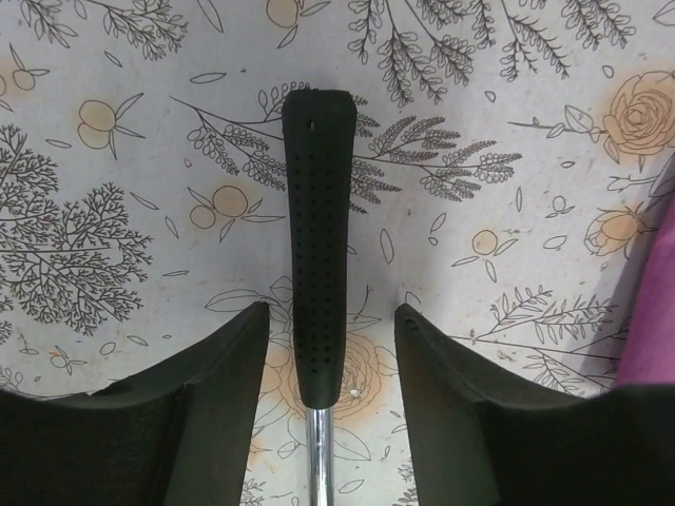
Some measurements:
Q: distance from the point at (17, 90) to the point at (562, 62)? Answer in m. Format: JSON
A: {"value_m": 0.167}
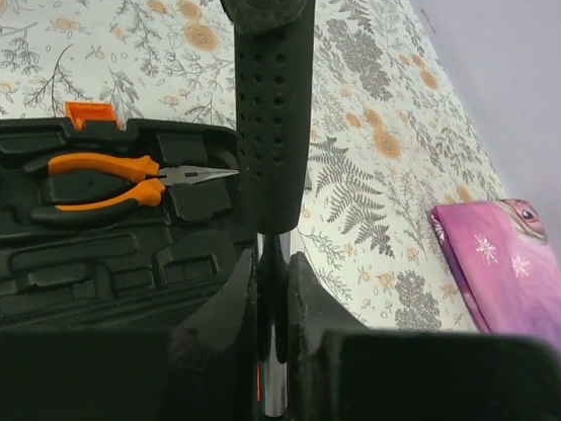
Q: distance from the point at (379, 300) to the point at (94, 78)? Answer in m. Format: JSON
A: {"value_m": 0.340}
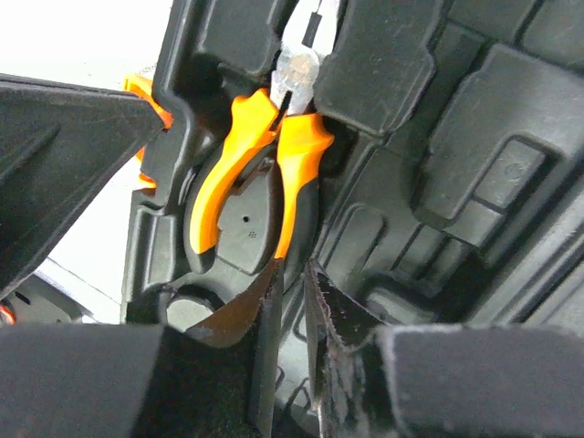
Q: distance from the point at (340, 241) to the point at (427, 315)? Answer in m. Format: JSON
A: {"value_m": 0.046}
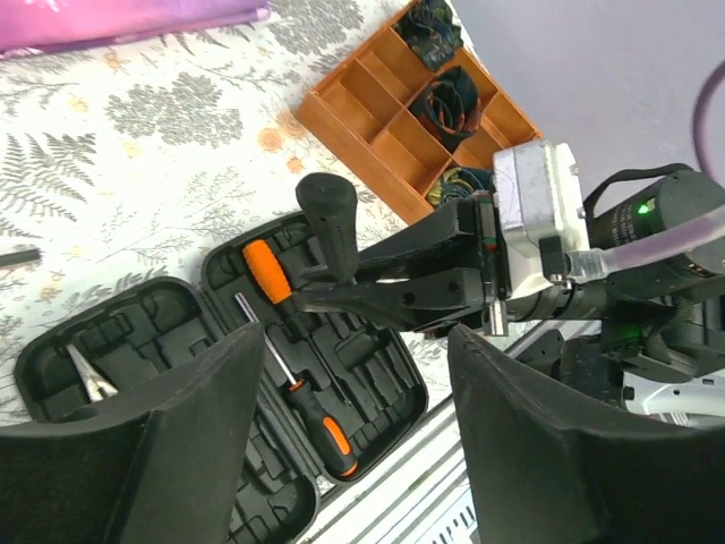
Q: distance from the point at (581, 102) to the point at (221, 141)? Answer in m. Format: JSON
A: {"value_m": 0.532}
